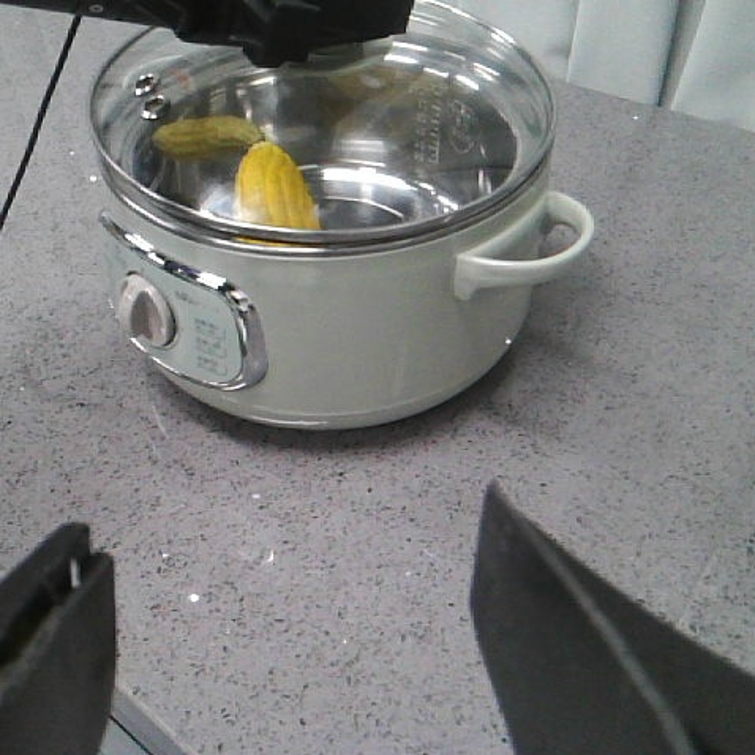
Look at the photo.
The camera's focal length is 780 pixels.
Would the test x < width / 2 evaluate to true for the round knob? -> yes
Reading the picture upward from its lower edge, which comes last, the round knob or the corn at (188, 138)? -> the corn
